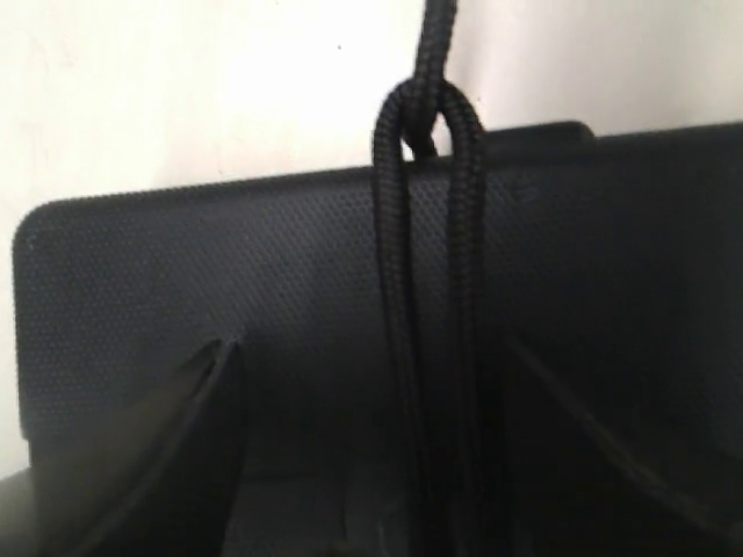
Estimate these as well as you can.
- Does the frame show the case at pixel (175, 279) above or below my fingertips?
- above
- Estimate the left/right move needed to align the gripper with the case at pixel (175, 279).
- left: 4.6 cm
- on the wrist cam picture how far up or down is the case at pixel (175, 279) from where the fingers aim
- up: 2.0 cm
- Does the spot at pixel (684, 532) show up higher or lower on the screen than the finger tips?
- lower
